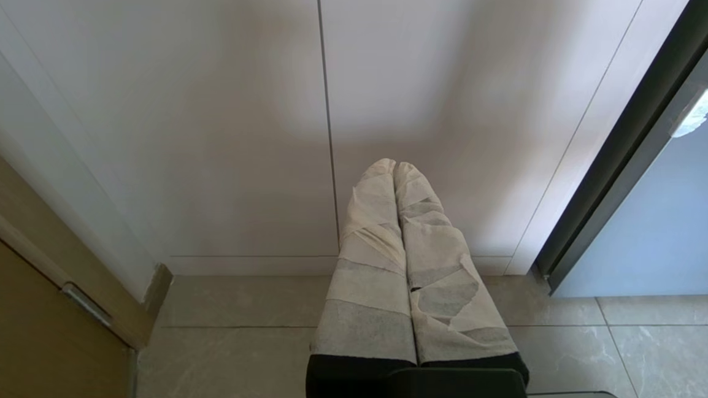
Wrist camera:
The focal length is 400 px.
Find the depth of the point at x=673, y=375.
[A] 67 inches
[B] 40 inches
Answer: [B] 40 inches
quick q: the point at x=111, y=231 farther from cam than the point at x=67, y=336?
[A] No
[B] Yes
Answer: [B] Yes
What's the distance to the point at x=580, y=186 from the camera position?
[A] 37 inches
[B] 21 inches
[C] 113 inches
[D] 65 inches
Answer: [A] 37 inches
Where along the depth axis is the point at x=479, y=157, counting from the camera?
[A] 32 inches
[B] 69 inches
[C] 15 inches
[D] 149 inches
Answer: [A] 32 inches
Work out how much farther the point at x=155, y=373 lies from the camera than the point at x=319, y=126 does.
[A] 11 inches
[B] 24 inches
[C] 16 inches
Answer: [A] 11 inches
